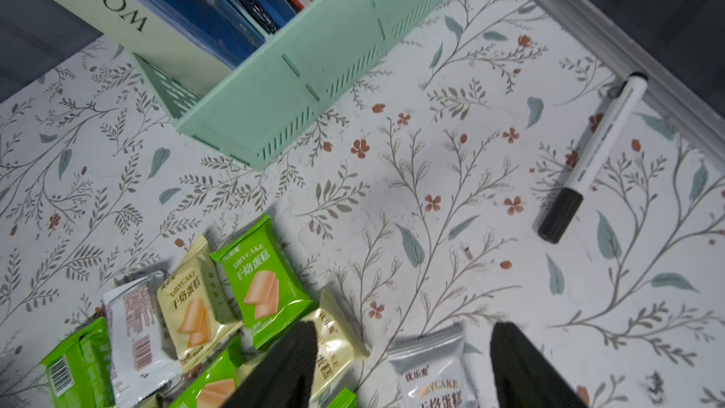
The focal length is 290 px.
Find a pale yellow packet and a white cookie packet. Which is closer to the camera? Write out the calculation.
Pale yellow packet: at (201, 321), depth ≈ 23.0 cm
White cookie packet: at (438, 390), depth ≈ 20.4 cm
Comparison: 20.4 < 23.0
Closer to the camera: white cookie packet
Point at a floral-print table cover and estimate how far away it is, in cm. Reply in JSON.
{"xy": [677, 306], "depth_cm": 19.5}
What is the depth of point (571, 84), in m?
0.26
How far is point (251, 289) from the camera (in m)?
0.23
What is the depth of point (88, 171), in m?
0.31
